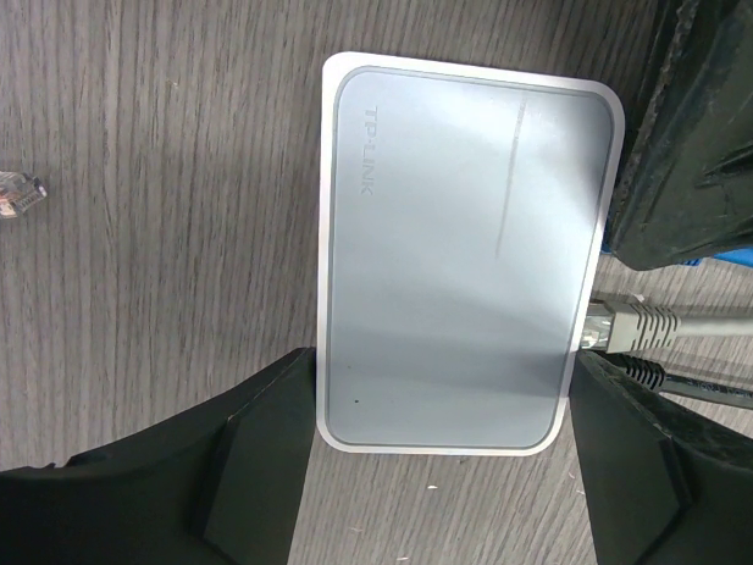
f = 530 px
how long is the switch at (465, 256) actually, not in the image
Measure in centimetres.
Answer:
10.2cm
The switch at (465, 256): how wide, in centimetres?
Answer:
6.9cm
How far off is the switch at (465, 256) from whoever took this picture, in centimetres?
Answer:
12.9cm
